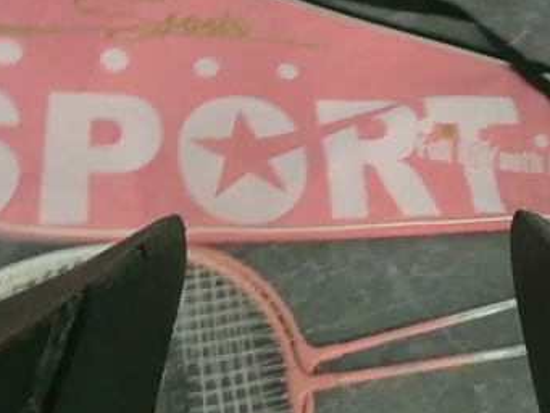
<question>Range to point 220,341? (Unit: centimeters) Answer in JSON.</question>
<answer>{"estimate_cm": 41.3}</answer>
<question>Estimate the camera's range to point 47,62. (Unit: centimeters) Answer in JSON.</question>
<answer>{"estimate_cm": 45.9}</answer>
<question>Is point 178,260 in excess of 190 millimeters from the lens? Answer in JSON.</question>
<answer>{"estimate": false}</answer>
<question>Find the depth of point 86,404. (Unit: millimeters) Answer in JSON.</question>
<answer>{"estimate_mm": 103}</answer>
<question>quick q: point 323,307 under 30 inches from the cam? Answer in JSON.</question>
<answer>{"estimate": true}</answer>
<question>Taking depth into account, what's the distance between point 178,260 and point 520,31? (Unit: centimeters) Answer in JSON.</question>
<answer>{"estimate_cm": 52.5}</answer>
